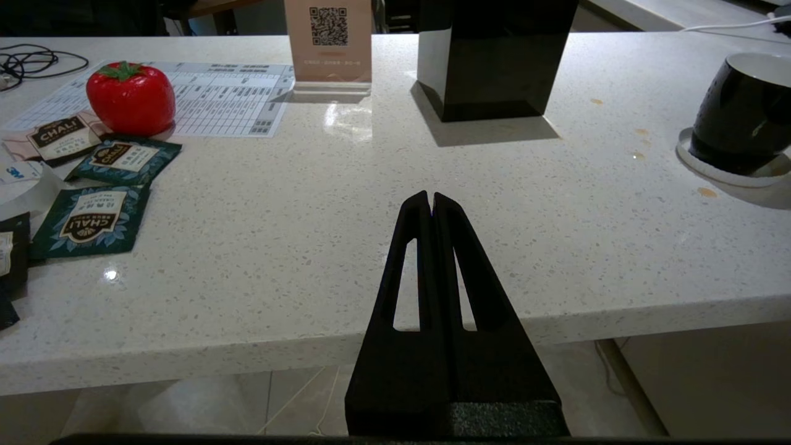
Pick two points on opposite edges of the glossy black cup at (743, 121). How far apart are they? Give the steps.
Physical span ≈ 12.1 cm
Edge pixels: (736, 173), (753, 53)
Span in the image = sqrt((753 - 736)^2 + (173 - 53)^2) = 121 px
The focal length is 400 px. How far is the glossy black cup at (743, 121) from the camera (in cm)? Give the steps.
Distance = focal length * physical span / span in the image = 400 * 12.1 / 121 = 40.0 cm
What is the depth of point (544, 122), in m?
0.494
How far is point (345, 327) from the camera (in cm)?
27.4
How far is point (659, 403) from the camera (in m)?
0.985
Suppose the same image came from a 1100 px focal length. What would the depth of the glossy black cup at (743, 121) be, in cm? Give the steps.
Distance = focal length * physical span / span in the image = 1100 * 12.1 / 121 = 110.0 cm
